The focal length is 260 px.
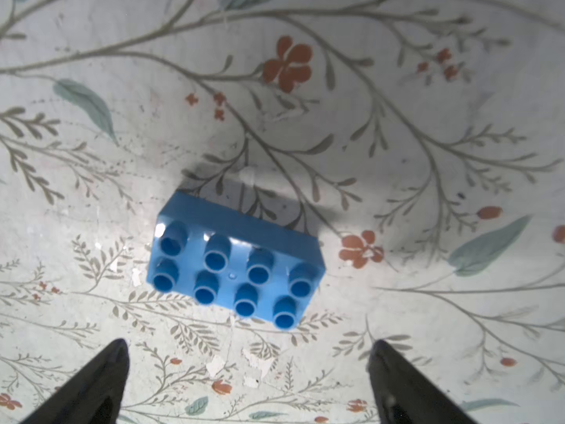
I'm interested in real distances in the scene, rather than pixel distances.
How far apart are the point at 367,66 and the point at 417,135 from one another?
0.030 m

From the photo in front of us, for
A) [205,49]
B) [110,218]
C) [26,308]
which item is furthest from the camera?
[26,308]

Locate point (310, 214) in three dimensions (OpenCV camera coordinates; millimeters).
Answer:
(11, 1, 112)

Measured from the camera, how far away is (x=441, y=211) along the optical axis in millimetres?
114

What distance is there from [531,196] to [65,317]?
8.74 inches

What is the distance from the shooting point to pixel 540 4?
3.40 inches

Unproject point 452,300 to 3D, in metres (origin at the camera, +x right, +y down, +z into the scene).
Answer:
(0.078, 0.038, 0.135)

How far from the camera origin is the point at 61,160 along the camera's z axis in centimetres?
9.7

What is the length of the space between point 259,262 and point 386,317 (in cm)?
8.0

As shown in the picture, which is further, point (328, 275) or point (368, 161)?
point (328, 275)

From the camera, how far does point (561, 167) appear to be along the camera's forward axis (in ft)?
0.357

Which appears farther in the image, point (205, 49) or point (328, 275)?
point (328, 275)

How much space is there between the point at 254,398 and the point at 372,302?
95 mm

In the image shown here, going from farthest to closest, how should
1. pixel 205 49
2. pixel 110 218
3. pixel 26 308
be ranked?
pixel 26 308, pixel 110 218, pixel 205 49

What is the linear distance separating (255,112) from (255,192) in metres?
0.029

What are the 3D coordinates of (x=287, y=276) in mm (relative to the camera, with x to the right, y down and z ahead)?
(1, 22, 100)

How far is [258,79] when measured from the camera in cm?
8.9

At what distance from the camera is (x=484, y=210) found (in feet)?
0.378

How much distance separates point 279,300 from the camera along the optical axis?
10.4 centimetres

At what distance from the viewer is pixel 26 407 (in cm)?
16.6

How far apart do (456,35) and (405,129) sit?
0.028m

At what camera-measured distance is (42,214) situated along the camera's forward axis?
0.106 m
